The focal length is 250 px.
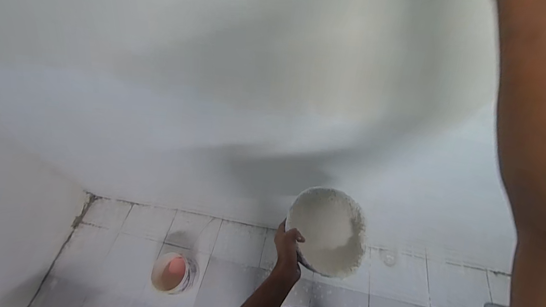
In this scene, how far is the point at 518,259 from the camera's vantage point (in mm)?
213

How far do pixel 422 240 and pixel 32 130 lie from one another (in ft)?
6.098

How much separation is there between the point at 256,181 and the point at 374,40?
118.5 centimetres

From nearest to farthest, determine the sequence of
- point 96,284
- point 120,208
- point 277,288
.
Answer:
1. point 277,288
2. point 96,284
3. point 120,208

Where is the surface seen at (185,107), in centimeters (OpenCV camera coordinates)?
(-56.3, -30.0, 164.8)

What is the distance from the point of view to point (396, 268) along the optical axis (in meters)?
1.321

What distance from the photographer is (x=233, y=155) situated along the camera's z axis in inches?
59.94

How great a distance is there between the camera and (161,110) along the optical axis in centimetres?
162.0

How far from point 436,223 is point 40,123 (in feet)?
6.159

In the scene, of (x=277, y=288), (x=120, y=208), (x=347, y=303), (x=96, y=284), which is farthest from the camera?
(x=120, y=208)

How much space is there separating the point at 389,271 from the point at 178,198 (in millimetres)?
1278

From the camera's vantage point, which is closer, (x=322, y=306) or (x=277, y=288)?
(x=277, y=288)

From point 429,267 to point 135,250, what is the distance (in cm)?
160.2

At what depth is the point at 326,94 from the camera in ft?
1.599

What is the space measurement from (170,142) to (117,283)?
33.60 inches

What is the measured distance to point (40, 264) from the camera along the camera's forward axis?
52.78 inches

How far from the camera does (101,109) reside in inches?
52.39

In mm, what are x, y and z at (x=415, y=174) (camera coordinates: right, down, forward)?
(741, 107, 1280)

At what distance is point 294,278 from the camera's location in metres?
0.508

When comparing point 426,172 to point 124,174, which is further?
point 124,174

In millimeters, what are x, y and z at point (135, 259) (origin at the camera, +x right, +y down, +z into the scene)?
(-774, 598, 1457)

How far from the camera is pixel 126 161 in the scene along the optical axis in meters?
1.585

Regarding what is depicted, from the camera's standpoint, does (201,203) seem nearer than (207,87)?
Yes
